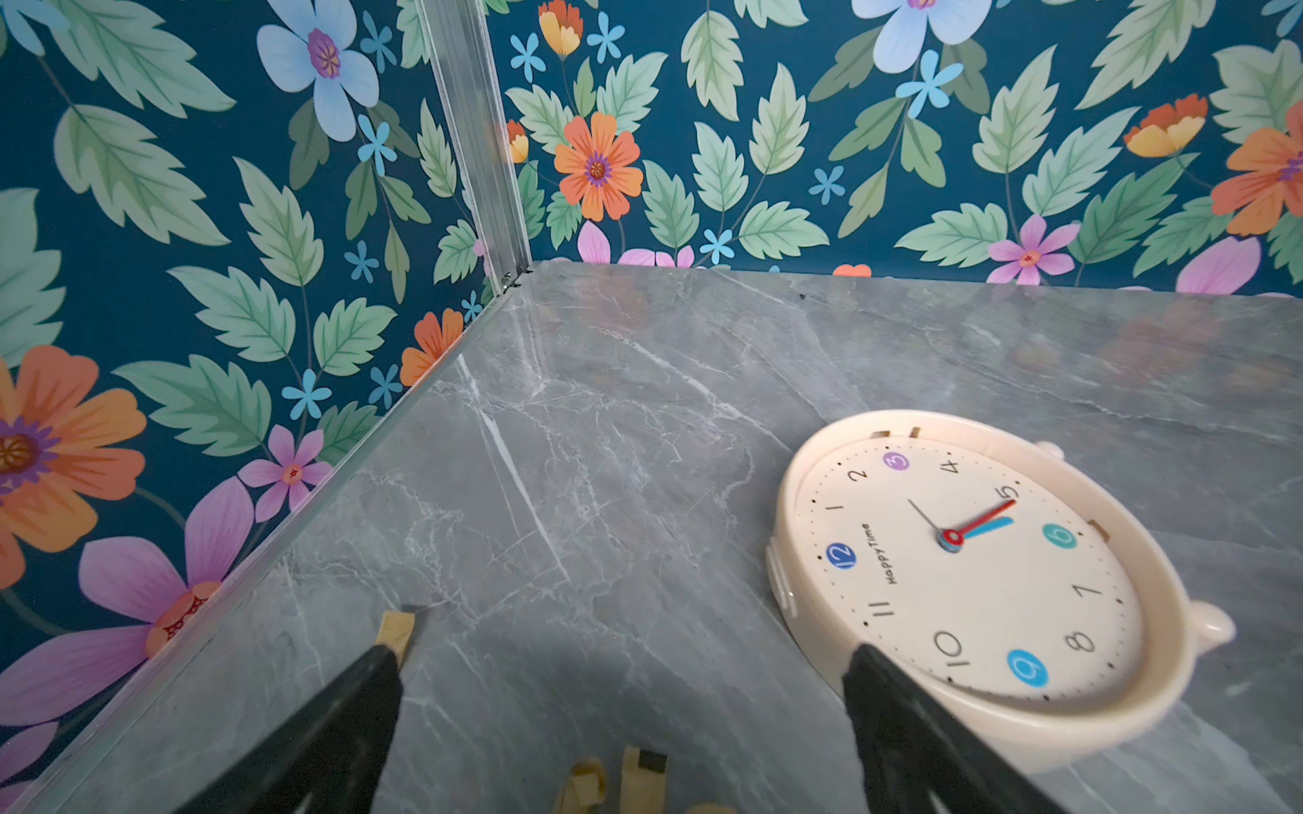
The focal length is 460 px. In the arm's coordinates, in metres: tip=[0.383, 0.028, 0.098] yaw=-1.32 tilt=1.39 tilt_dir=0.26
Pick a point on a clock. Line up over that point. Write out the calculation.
Clock: pixel (973, 564)
Where the gripper would land: (648, 800)
Error right in the image: about 0.124 m
Error up in the image: about 0.055 m
Image right, in the arm's axes = (cos(yaw), sin(yaw)) = (cos(-1.32), sin(-1.32)) = (0.248, -0.969)
Image up, in the arm's axes = (-sin(yaw), cos(yaw)) = (0.969, 0.248)
Move = error right * image right + error up * image up = 0.124 * (0.248, -0.969) + 0.055 * (0.969, 0.248) = (0.084, -0.107) m
Target = tip + move = (0.383, 0.028) + (0.084, -0.107) = (0.467, -0.079) m
Length of the move = sqrt(0.084^2 + (-0.107)^2) = 0.136 m
Already lined up (within 0.02 m)? 0.136 >= 0.02, so no
